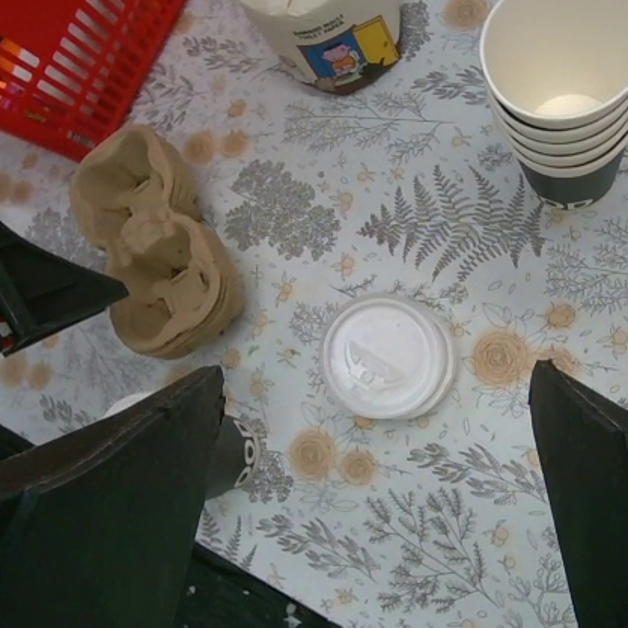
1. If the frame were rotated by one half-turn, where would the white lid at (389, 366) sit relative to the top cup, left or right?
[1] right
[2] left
1
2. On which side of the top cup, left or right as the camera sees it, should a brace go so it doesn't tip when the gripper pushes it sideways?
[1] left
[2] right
2
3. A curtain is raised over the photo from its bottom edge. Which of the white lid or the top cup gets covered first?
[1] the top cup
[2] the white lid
2
